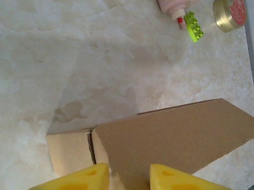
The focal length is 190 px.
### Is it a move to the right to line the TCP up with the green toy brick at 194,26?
Yes

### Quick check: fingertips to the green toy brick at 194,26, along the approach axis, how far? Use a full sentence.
The axial distance from the jaws to the green toy brick at 194,26 is 0.385m.

